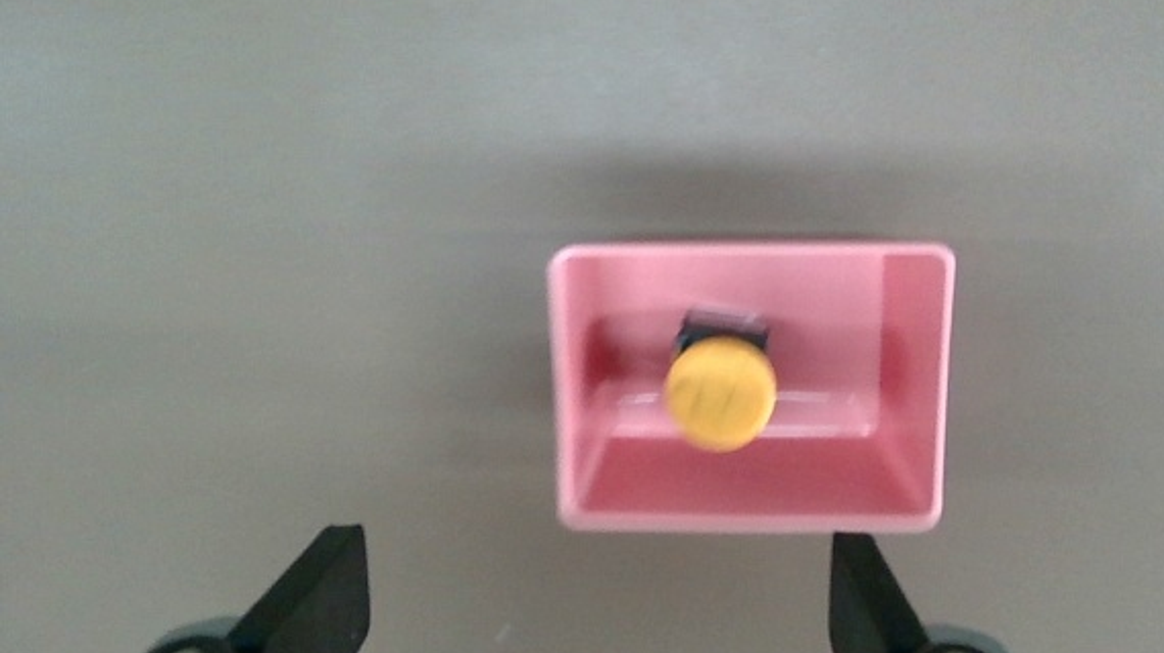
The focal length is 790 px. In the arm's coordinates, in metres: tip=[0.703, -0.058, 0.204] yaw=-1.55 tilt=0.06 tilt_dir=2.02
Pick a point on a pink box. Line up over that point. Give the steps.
Pink box: pixel (919, 364)
Where the gripper would land: (654, 333)
Offset right in the picture ≈ 0.107 m
Offset up in the picture ≈ -0.001 m
Picture right, in the arm's axes = (cos(yaw), sin(yaw)) = (cos(-1.55), sin(-1.55)) = (0.021, -1.000)
Picture up, in the arm's axes = (-sin(yaw), cos(yaw)) = (1.000, 0.021)
Move = offset right × picture right + offset up × picture up = 0.107 × (0.021, -1.000) + (-0.001) × (1.000, 0.021) = (0.001, -0.107) m
Target = tip + move = (0.703, -0.058) + (0.001, -0.107) = (0.704, -0.165) m
Length of the move = √(0.001² + (-0.107)²) = 0.107 m
Lined up before moving (within 0.02 m)? 0.107 ≥ 0.02, so no
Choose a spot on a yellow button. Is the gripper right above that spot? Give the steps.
Yellow button: pixel (721, 394)
Where the gripper would land: (654, 333)
Offset right in the picture ≈ 0.028 m
Offset up in the picture ≈ -0.003 m
Picture right, in the arm's axes = (cos(yaw), sin(yaw)) = (cos(-1.55), sin(-1.55)) = (0.021, -1.000)
Picture up, in the arm's axes = (-sin(yaw), cos(yaw)) = (1.000, 0.021)
Move = offset right × picture right + offset up × picture up = 0.028 × (0.021, -1.000) + (-0.003) × (1.000, 0.021) = (-0.002, -0.028) m
Target = tip + move = (0.703, -0.058) + (-0.002, -0.028) = (0.701, -0.086) m
Length of the move = √((-0.002)² + (-0.028)²) = 0.028 m
Lined up (within 0.02 m)? 0.028 ≥ 0.02, so no
